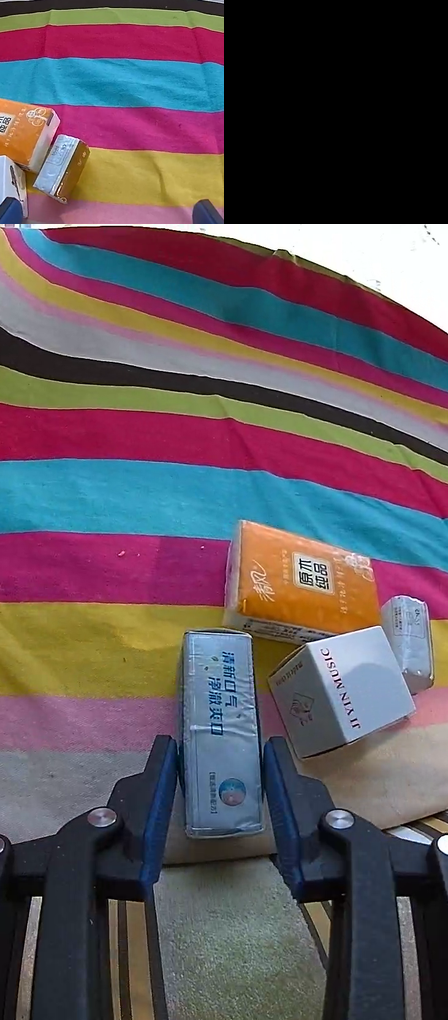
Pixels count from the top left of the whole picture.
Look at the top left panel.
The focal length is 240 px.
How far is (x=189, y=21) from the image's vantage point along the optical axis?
288mm

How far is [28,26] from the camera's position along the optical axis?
0.305m

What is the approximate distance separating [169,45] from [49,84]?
140 millimetres

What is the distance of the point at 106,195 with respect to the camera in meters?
0.173

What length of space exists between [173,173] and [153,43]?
15.3 cm

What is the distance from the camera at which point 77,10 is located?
314 millimetres

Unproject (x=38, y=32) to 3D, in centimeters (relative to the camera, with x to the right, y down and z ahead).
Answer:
(-9.6, -10.6, 29.2)

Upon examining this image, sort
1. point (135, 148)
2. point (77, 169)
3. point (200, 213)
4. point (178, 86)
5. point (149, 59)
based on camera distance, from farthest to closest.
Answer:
point (149, 59)
point (178, 86)
point (135, 148)
point (77, 169)
point (200, 213)

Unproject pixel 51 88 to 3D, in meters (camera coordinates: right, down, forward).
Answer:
(-0.061, -0.024, 0.234)

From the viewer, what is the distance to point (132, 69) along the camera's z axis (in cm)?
24.1

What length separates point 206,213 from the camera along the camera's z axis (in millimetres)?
95

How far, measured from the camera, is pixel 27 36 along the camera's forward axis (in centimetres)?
29.1

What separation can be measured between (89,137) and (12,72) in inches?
5.06

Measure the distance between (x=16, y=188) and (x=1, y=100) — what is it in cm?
8.2

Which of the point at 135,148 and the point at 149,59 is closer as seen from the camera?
the point at 135,148

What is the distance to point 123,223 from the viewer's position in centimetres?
16.1
